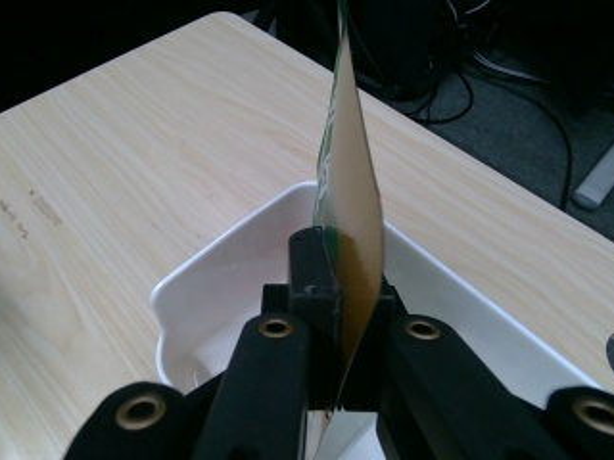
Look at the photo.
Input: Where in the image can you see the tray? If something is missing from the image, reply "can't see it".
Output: (192, 278)
